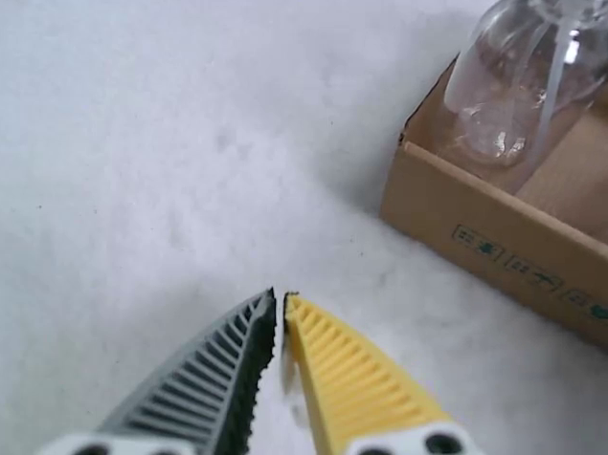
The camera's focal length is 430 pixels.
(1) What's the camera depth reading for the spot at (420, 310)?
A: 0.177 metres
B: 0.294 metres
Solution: A
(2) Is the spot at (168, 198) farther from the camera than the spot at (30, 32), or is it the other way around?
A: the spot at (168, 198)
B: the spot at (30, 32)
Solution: B
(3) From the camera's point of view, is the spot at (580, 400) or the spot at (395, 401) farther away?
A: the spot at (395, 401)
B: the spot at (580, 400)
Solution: B
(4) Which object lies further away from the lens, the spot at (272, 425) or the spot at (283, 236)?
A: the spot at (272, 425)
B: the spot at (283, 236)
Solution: B
